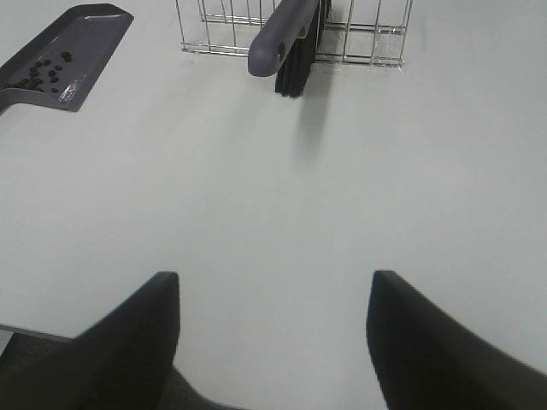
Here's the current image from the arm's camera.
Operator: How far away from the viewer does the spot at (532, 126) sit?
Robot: About 48.6 centimeters
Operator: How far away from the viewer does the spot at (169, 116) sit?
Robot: About 51.4 centimeters
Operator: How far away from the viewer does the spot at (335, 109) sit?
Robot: About 51.4 centimeters
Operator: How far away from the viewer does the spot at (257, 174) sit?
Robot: About 45.3 centimeters
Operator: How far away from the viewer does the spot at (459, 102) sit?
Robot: About 51.4 centimeters
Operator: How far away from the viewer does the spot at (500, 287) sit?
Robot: About 36.9 centimeters
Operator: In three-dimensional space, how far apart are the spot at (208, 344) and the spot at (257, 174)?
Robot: About 18.1 centimeters
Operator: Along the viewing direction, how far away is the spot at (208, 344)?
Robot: About 34.5 centimeters
